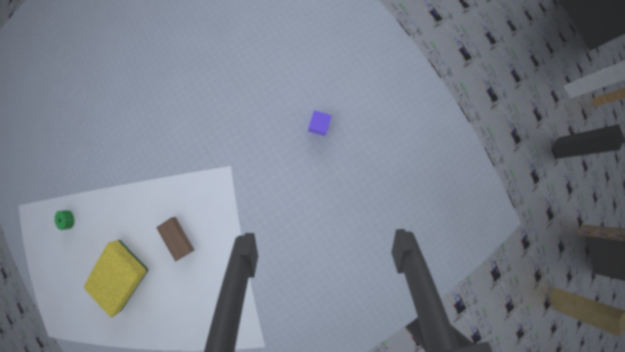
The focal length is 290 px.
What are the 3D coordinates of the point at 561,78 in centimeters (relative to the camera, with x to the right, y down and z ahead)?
(179.1, -70.0, 144.3)

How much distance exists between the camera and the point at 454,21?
1.398 m

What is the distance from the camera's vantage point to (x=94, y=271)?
0.307 meters

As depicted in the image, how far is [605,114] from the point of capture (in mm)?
1473

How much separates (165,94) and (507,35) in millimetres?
1991

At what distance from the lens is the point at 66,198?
1.111 feet

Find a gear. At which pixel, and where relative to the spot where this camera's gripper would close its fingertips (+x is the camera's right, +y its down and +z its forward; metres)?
(63,219), offset (-0.381, 0.027, 0.155)

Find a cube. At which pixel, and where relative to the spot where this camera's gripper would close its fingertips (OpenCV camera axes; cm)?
(319, 123), offset (0.1, -10.2, 18.4)

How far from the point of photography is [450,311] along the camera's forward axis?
51.50 inches

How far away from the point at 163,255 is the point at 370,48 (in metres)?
0.409

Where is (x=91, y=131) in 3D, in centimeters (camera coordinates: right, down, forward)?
(-33.9, -6.8, 34.7)

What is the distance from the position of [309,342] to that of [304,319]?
0.127 feet

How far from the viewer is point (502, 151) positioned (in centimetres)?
137.1

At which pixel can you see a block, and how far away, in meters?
[175,239], 0.332 meters

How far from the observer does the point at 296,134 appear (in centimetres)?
36.5

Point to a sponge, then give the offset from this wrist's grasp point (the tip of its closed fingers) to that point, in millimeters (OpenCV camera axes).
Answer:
(115, 278), offset (-274, 100, 150)

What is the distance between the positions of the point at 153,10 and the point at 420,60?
1.402ft

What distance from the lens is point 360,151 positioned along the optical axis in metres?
0.369

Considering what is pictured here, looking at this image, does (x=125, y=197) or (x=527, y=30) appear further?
(x=527, y=30)

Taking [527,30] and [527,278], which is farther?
[527,30]
